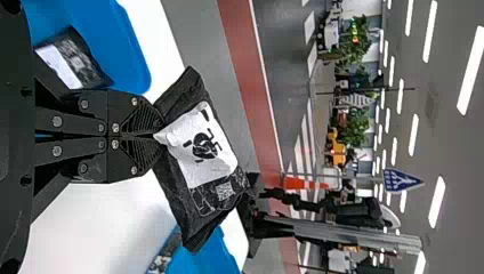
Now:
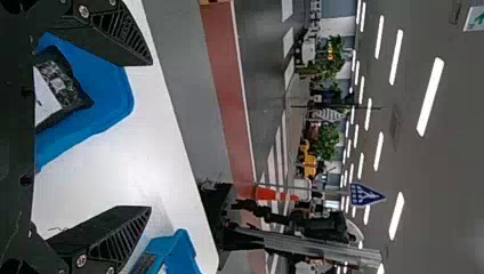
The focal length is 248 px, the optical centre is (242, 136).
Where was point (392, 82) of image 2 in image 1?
[426, 60]
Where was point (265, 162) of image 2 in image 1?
[292, 152]
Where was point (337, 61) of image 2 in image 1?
[363, 42]
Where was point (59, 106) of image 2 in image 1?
[80, 84]
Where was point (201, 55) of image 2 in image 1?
[220, 46]
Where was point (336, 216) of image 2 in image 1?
[368, 201]
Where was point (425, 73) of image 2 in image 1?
[465, 45]
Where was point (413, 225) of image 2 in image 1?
[457, 211]
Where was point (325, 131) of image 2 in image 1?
[354, 118]
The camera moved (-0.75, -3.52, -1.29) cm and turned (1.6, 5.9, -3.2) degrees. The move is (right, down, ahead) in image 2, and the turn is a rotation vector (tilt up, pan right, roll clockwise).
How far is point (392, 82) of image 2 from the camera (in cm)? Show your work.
In image 1: (426, 60)
Lens distortion: small
With the camera's turn undone = (426, 60) rotated by (-1.6, -5.9, 3.2) degrees = (391, 81)
Disparity in x = 391 - 392 = -1 px, too small to triangulate
Depth by eye ≈ 600.7 cm
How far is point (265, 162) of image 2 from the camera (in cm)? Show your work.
In image 1: (292, 152)
Lens distortion: small
With the camera's turn undone = (292, 152) rotated by (-1.6, -5.9, 3.2) degrees = (265, 161)
Disparity in y = 161 - 162 = -1 px, too small to triangulate
Depth by eye ≈ 505.0 cm
